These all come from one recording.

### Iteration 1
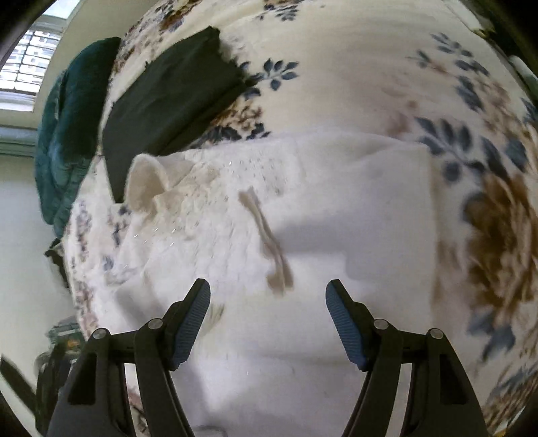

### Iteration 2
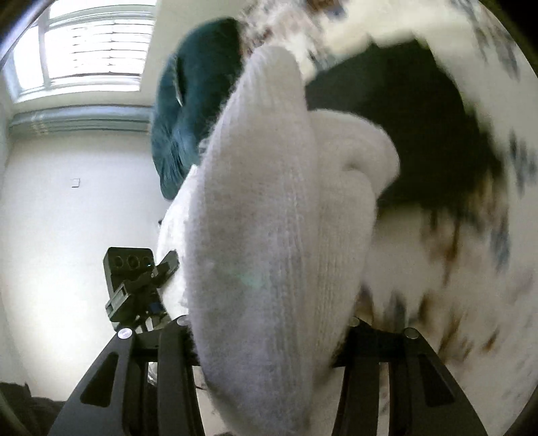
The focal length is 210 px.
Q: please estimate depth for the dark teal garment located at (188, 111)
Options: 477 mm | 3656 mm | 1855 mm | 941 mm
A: 477 mm
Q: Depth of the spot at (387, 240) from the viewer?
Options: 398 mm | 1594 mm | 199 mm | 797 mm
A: 199 mm
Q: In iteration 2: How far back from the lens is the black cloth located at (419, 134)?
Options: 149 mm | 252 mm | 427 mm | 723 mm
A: 149 mm
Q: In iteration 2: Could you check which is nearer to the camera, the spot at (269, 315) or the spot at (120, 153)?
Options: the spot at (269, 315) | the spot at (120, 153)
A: the spot at (269, 315)
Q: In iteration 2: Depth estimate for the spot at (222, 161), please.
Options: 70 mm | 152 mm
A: 70 mm
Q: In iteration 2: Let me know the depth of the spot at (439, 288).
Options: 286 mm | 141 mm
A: 141 mm
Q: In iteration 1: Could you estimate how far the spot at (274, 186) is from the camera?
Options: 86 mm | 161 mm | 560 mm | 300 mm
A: 161 mm
